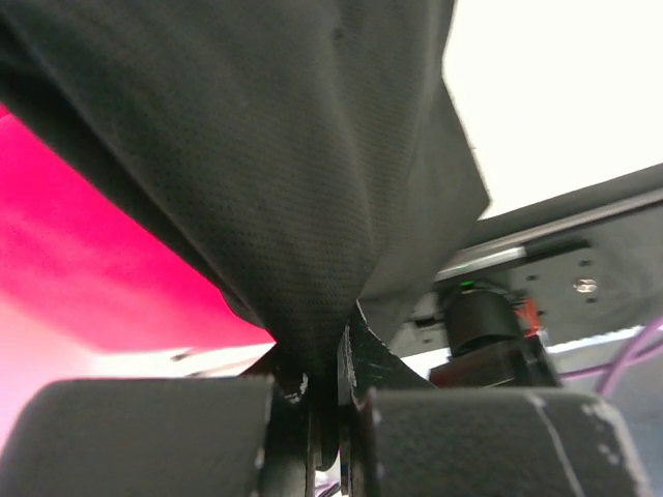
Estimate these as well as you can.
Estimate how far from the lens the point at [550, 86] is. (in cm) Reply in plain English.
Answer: Relative to the camera, the point at [550, 86] sits at a depth of 26.0 centimetres.
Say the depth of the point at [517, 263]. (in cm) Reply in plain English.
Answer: In this image, the depth of the point at [517, 263] is roughly 32.8 centimetres.
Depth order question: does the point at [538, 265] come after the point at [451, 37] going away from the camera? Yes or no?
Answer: yes
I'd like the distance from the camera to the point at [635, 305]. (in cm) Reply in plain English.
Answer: From the lens, the point at [635, 305] is about 33.7 centimetres away.
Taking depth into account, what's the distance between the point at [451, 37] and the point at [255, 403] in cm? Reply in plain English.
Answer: In the real scene, the point at [451, 37] and the point at [255, 403] are separated by 27.2 centimetres, point to point.
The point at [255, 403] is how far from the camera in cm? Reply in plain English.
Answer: Seen from the camera, the point at [255, 403] lies at a depth of 3.3 centimetres.
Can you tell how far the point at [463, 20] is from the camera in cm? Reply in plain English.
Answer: Relative to the camera, the point at [463, 20] sits at a depth of 24.5 centimetres.
